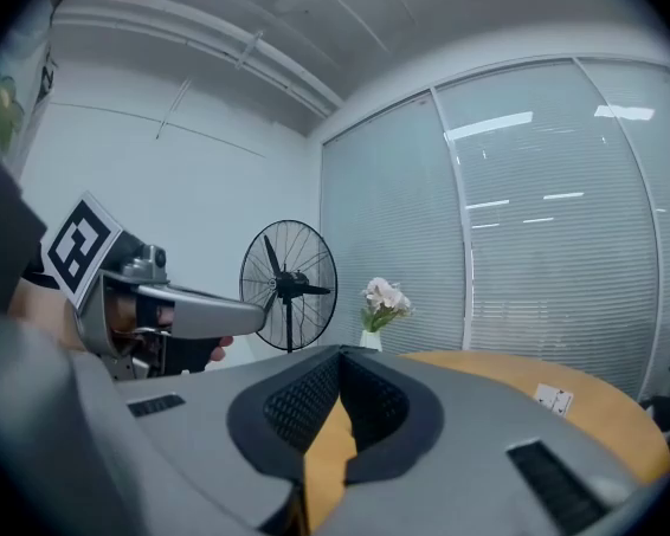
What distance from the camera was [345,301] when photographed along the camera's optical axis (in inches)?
51.99

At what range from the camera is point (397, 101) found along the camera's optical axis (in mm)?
978

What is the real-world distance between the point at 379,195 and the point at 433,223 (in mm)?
423

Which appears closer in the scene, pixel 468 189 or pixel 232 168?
pixel 468 189

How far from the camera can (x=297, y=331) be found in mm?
1159

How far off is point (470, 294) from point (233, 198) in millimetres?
1729

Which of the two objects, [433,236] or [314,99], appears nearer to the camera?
[433,236]

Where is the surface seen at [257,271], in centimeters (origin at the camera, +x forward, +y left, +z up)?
(119.0, 54.0, -2.8)

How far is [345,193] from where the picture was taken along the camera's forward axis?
4.432 feet

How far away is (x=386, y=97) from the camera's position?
1063mm

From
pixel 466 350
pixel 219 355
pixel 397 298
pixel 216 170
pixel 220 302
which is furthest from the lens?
pixel 216 170

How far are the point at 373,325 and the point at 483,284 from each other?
0.654 meters

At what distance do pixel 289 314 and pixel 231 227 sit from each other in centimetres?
80.8

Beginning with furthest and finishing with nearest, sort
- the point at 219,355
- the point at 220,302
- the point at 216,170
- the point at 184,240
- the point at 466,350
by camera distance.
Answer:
the point at 216,170 → the point at 184,240 → the point at 466,350 → the point at 219,355 → the point at 220,302

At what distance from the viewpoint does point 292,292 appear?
109.1 cm

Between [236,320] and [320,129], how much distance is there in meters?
2.113

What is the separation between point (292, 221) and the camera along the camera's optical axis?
1032 mm

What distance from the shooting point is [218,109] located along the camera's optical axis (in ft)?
3.673

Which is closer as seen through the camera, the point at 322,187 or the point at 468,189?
the point at 468,189

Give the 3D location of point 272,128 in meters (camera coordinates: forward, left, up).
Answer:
(1.507, 0.662, 1.453)

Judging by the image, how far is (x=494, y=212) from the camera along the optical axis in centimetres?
66.6

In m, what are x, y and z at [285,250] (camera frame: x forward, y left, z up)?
(1.097, 0.310, 0.110)

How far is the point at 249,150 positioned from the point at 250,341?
5.559 ft
